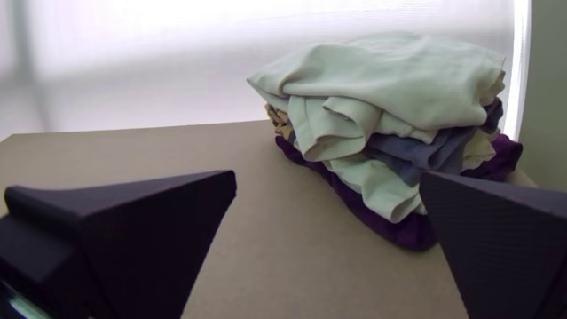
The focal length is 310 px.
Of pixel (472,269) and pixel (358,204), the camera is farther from pixel (358,204).
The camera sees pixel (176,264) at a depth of 8 cm.
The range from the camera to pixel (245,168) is 42 cm.
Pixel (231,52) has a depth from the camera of 61 cm.
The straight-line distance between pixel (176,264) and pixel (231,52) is 59 cm.
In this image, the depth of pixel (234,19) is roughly 57 cm.
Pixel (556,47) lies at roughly 46 cm from the camera.
